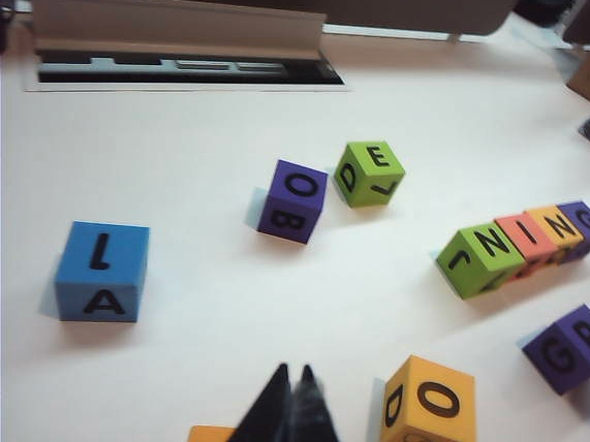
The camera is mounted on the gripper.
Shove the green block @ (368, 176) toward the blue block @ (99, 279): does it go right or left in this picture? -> Left.
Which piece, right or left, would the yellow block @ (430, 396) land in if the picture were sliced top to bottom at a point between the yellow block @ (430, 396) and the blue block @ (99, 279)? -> Right.
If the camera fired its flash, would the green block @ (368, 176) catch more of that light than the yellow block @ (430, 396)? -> No.
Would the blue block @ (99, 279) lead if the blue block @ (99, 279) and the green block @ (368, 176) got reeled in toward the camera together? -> Yes.
